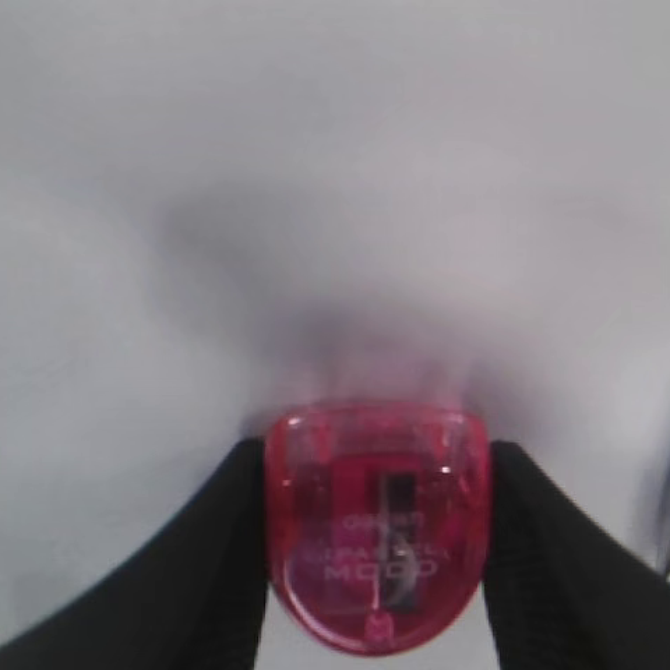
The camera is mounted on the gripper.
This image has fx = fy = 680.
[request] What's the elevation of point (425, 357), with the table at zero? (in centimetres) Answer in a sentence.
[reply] Relative to the table, the height of point (425, 357) is 0.0 centimeters.
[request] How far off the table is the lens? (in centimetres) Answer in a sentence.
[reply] The lens's height over the table is 10.8 centimeters.
